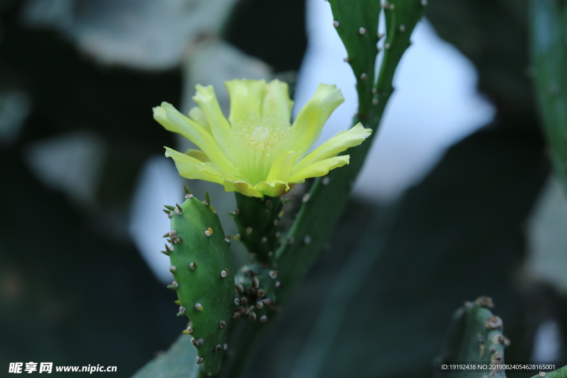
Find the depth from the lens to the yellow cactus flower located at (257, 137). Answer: It's 22 centimeters away.
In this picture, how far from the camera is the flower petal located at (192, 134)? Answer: It's roughly 21 centimeters from the lens.
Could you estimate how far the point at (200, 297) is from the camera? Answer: Its depth is about 20 centimeters.
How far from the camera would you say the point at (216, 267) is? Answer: Depth: 21 centimeters.
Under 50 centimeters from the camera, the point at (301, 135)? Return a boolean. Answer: true
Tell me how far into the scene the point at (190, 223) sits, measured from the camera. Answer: 20 centimeters, roughly.
